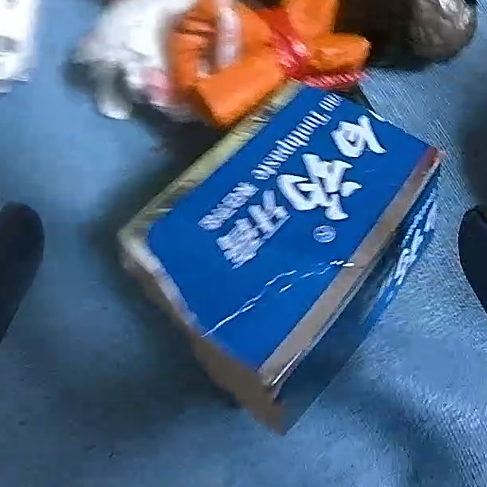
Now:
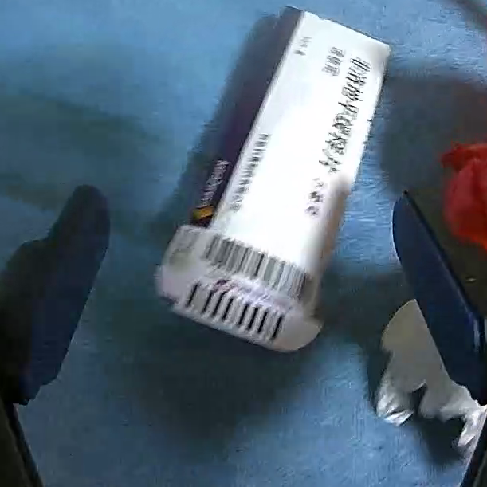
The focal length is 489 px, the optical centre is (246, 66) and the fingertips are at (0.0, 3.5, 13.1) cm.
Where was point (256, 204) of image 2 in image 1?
out of view
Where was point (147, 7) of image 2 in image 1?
out of view
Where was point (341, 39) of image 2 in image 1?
out of view
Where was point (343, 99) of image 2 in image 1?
out of view
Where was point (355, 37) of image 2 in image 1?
out of view
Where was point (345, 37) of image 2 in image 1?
out of view
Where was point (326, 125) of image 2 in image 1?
out of view
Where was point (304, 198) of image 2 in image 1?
[5, 4]
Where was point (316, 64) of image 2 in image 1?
out of view
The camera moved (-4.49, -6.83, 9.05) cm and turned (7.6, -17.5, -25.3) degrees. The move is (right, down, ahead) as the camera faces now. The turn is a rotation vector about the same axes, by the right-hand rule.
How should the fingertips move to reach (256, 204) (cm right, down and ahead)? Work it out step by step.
Same point in image 1: out of view, so can't triangulate
Depth by eye ≈ 13.3 cm
Right of the camera = (x − centre x) × depth ÷ focal length = (256 − 246) × 13.3 ÷ 489 = 0.3 cm
Down from the camera = (y − centre y) × depth ÷ focal length = (204 − 66) × 13.3 ÷ 489 = 3.8 cm
From the fingertips = (right, down, depth) − fingertips = (0.3, 3.8, 13.3) − (0.0, 3.5, 13.1) = (0.3, 0.3, 0.2) cm
Is that point where the fingertips would close? yes
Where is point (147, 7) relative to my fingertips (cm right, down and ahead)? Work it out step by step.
Same point in image 1: out of view, so can't triangulate
Depth by eye ≈ 21.3 cm
Right of the camera = (x − centre x) × depth ÷ focal length = (147 − 246) × 21.3 ÷ 489 = -4.3 cm
Down from the camera = (y − centre y) × depth ÷ focal length = (7 − 66) × 21.3 ÷ 489 = -2.6 cm
From the fingertips = (right, down, depth) − fingertips = (-4.3, -2.6, 21.3) − (0.0, 3.5, 13.1) = (-4.3, -6.1, 8.2) cm
Is that point where the fingertips would close? no
